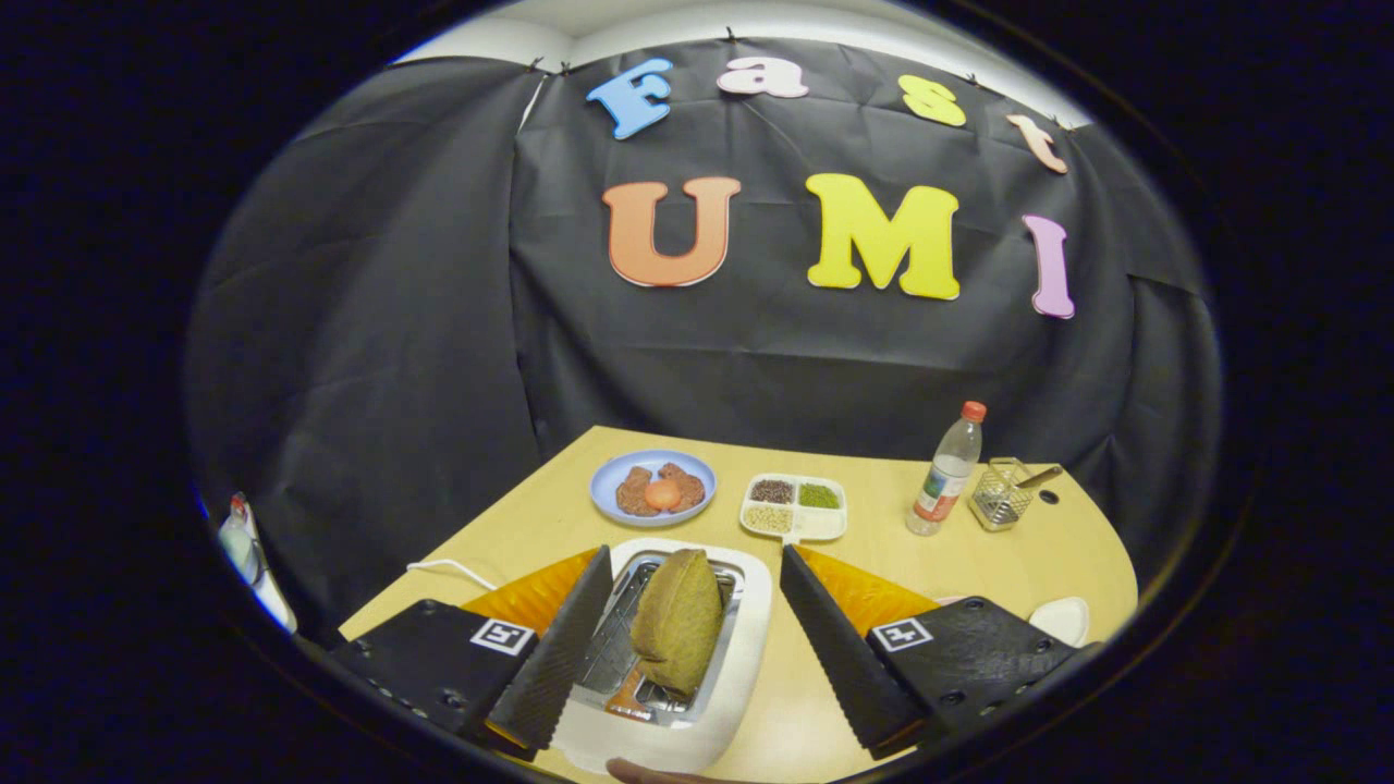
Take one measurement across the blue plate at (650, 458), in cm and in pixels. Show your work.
True size ≈ 20.4 cm
Opposite edges: (590, 488), (716, 488)
Size in pixels = 716 - 590 = 126 px
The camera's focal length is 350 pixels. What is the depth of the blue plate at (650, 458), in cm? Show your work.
Depth = focal length * true size / size in pixels = 350 * 20.4 / 126 = 56.7 cm
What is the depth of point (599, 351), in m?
0.83
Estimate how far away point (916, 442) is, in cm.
76.1
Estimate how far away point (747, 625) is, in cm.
16.0
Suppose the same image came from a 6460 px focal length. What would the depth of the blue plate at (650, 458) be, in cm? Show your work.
Depth = focal length * true size / size in pixels = 6460 * 20.4 / 126 = 1045.9 cm
